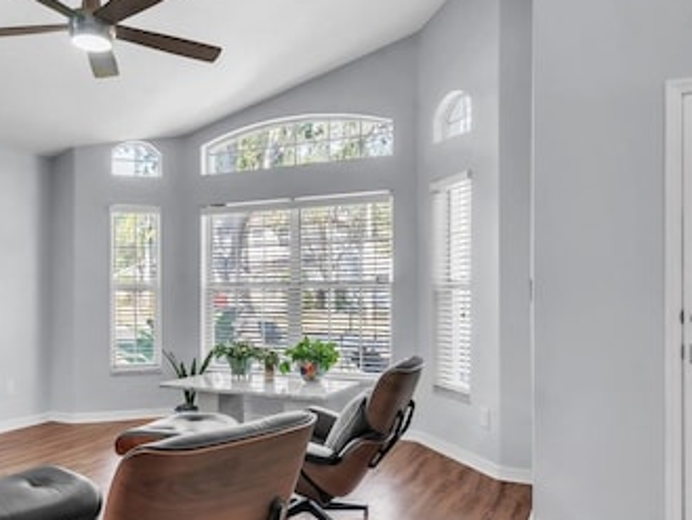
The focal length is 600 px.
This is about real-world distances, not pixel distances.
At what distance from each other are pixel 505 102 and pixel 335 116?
1942mm

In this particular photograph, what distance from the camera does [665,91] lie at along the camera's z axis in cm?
304

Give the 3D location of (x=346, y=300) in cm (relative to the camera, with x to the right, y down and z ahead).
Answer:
(-3, 39, 573)

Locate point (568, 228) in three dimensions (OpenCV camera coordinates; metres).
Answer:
(1.08, -0.14, 3.15)

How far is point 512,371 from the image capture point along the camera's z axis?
170 inches

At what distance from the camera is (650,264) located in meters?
3.02

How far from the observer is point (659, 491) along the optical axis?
2929 millimetres

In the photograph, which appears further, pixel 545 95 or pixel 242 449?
pixel 545 95

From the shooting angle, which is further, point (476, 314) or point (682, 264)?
point (476, 314)

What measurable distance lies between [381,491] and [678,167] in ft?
8.16

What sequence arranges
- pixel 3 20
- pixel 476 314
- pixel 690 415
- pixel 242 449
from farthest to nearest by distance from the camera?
pixel 476 314 > pixel 3 20 > pixel 690 415 > pixel 242 449

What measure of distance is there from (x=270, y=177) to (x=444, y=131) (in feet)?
5.82

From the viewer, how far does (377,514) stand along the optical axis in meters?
3.49

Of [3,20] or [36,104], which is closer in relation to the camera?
[3,20]

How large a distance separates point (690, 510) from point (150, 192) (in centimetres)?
528

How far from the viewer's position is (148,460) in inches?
53.0

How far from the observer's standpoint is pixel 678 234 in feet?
9.81

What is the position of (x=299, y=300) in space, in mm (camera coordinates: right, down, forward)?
(-479, 404, 5912)

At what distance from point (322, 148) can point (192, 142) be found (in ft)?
4.88

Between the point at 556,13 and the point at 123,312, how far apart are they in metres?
4.74

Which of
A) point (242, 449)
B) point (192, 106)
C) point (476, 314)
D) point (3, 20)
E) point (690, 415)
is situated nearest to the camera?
point (242, 449)

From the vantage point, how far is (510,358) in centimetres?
433

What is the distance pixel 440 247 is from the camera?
520cm
